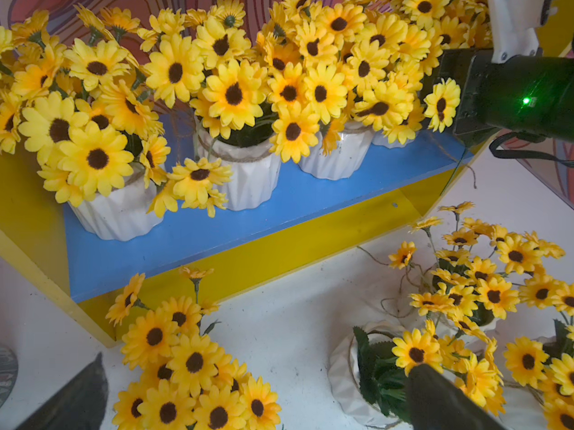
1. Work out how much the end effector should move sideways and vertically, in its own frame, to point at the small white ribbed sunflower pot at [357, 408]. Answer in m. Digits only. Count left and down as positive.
-0.108, 0.233
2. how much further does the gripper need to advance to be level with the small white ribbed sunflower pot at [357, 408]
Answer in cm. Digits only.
13.5
